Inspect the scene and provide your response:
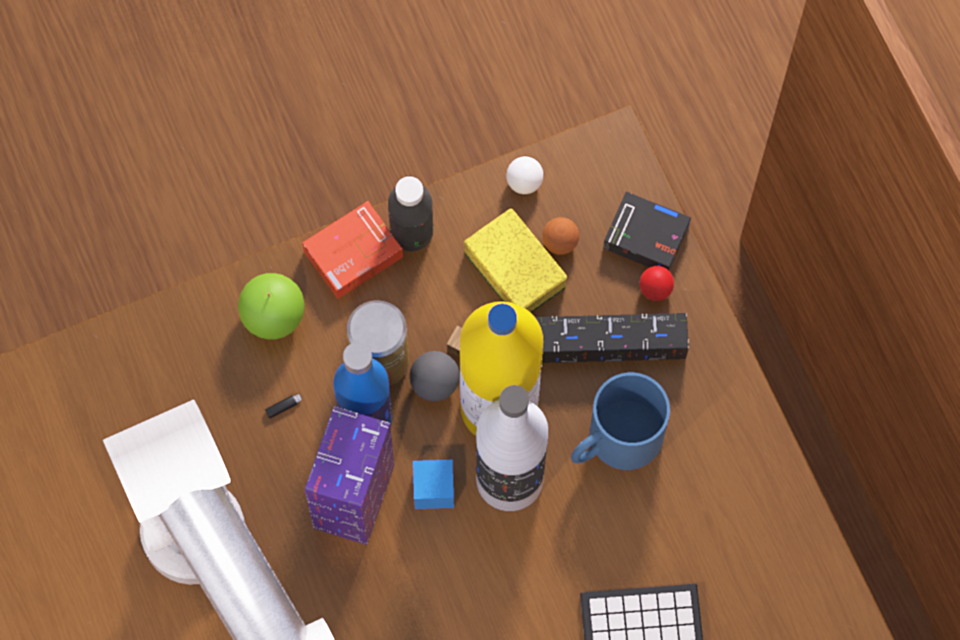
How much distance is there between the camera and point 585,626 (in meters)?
2.869

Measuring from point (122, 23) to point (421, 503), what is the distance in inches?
50.39

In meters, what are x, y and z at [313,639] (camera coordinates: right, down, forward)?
(-0.164, 0.315, 2.566)

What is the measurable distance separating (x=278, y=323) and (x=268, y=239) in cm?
86.5

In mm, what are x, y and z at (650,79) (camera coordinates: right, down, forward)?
(254, -358, 3876)

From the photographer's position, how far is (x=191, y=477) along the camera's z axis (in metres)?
2.484

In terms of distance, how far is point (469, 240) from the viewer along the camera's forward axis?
9.822 feet

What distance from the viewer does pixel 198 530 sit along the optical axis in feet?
8.218

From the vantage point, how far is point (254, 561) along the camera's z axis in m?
2.532

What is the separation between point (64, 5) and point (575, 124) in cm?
78.9

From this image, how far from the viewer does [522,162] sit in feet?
9.908

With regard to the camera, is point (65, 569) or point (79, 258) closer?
point (65, 569)

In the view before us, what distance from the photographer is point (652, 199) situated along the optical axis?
305.0 centimetres

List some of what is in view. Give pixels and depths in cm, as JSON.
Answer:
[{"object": "ball", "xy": [656, 283], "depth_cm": 297.4}, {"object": "bottle", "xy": [411, 214], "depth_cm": 293.2}]

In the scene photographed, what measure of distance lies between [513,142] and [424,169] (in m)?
0.138

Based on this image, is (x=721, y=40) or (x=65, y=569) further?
(x=721, y=40)

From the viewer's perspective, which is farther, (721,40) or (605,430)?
(721,40)

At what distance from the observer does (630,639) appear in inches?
112.67
